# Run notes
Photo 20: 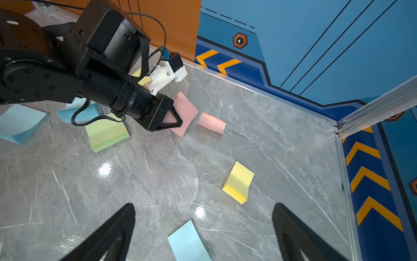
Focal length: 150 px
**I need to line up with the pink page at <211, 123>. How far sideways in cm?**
Right by 1.6 centimeters.

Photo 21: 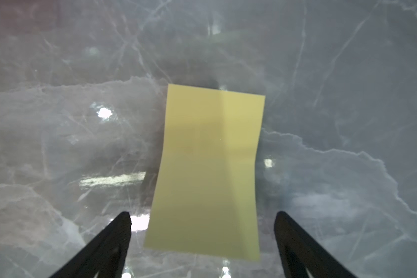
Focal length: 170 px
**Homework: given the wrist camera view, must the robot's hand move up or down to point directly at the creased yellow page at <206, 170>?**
Up.

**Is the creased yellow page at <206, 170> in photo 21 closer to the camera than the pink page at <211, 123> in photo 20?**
Yep.

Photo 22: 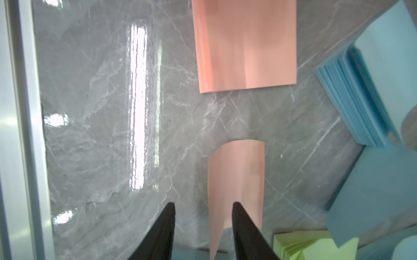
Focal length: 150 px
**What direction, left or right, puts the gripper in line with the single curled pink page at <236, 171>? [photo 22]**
Right.

